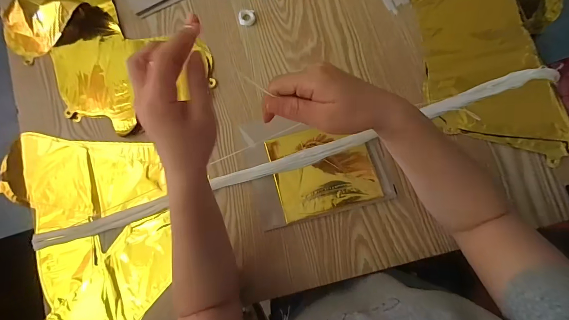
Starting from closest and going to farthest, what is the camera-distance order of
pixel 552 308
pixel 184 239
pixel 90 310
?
pixel 552 308
pixel 184 239
pixel 90 310

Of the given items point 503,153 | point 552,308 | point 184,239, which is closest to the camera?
point 552,308

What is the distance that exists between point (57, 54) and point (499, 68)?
694 mm

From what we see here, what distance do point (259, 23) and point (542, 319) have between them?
0.486 m

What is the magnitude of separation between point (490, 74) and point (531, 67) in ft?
0.171

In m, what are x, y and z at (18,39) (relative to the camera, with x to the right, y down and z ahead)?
(-0.454, -0.205, 0.516)

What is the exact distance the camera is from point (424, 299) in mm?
291

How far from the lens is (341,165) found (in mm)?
423

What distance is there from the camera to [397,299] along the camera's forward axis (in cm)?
29.9

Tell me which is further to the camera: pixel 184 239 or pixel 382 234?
pixel 382 234

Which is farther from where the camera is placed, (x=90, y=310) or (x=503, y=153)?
(x=90, y=310)

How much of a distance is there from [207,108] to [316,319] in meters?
0.244

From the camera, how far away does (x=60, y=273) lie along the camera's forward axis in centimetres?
46.1

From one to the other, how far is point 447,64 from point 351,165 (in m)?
0.202

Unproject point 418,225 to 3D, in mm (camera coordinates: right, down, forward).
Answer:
(184, 90, 406)

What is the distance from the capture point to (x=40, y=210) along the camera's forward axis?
0.477 meters

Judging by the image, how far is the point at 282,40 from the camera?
469 mm

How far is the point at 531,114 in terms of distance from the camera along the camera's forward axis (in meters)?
0.412

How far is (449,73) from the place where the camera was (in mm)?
426

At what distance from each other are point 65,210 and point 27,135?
0.485 feet

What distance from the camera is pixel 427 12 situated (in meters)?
0.444

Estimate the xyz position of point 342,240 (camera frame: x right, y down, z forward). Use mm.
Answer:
(82, 114, 417)

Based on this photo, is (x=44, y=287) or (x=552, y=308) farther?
(x=44, y=287)
